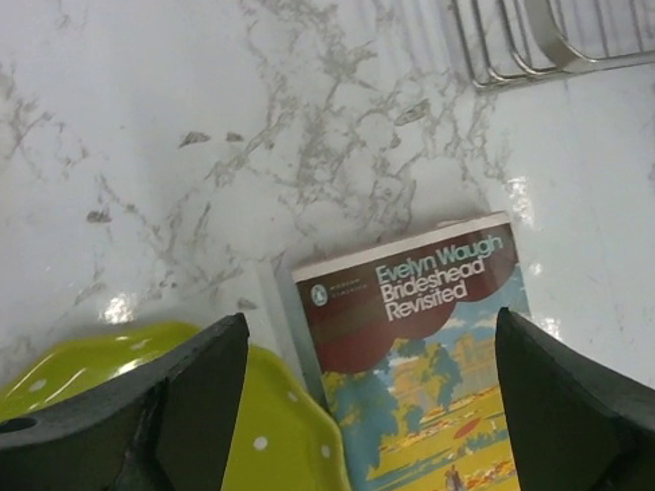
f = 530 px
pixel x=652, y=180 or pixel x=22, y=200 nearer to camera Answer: pixel x=22, y=200
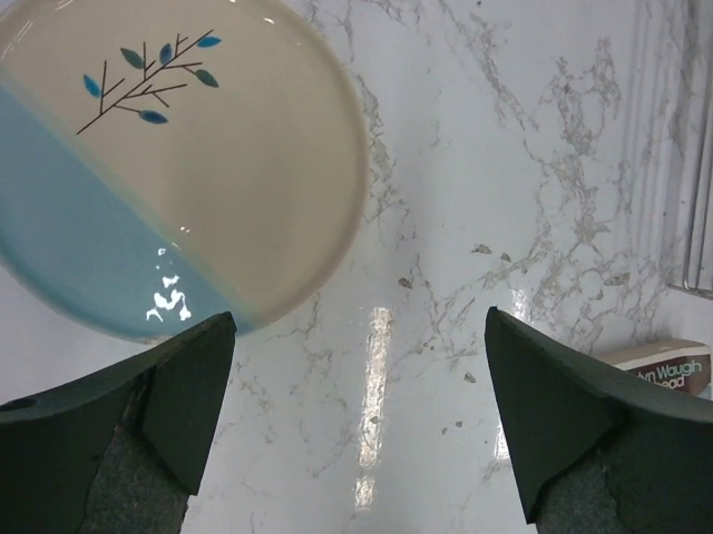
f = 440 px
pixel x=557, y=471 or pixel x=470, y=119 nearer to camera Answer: pixel x=557, y=471
